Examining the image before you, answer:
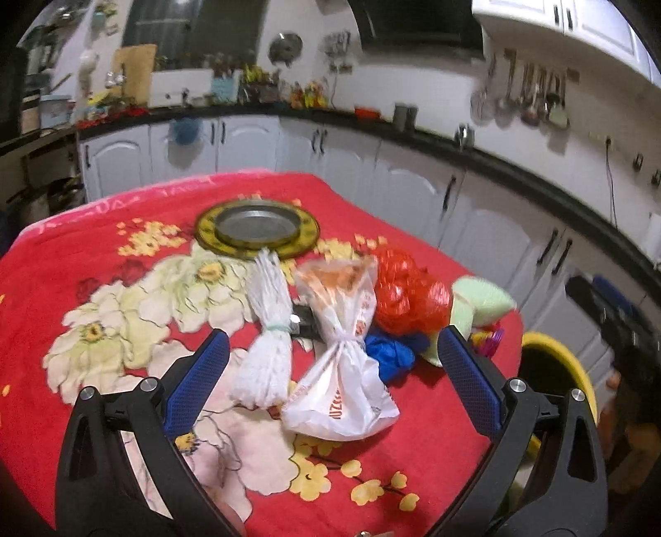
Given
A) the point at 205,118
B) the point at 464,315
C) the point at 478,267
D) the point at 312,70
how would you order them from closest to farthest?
the point at 464,315 < the point at 478,267 < the point at 205,118 < the point at 312,70

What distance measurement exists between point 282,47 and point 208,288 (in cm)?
224.7

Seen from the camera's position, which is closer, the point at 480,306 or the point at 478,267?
the point at 480,306

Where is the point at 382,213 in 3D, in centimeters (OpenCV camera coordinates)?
(23.5, -22.3, 112.9)

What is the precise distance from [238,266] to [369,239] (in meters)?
0.201

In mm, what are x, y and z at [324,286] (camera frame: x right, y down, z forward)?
(-6, 20, 215)

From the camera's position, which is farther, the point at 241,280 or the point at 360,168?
the point at 360,168

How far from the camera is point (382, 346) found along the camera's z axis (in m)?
0.212

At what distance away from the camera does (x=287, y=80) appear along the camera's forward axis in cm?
173.9

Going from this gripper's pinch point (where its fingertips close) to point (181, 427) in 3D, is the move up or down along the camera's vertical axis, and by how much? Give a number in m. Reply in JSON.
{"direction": "down", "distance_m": 0.017}

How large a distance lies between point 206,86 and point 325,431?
2.132 meters

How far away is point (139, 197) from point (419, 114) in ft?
4.859

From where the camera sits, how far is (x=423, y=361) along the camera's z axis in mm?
230

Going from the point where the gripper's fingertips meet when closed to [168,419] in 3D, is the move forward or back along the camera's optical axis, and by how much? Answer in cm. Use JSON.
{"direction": "back", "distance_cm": 7.8}

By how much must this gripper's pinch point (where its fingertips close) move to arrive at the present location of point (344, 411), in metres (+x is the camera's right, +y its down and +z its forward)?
(0.009, 0.060, 0.011)

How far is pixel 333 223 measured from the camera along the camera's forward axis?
16.68 inches

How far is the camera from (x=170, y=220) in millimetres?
400

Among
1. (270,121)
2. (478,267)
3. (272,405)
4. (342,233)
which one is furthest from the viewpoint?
(270,121)

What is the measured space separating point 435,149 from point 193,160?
1.257 meters

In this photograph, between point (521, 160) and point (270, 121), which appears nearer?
point (521, 160)

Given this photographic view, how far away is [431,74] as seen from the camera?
1.094 m

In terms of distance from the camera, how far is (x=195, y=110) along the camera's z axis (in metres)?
1.093

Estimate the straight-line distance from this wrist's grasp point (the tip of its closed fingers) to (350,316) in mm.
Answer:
69

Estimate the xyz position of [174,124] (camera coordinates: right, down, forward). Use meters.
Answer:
(-0.848, -0.751, 1.040)

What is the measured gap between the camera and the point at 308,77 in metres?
1.797

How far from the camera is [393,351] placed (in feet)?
0.682

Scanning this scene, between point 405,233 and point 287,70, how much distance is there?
209.0cm
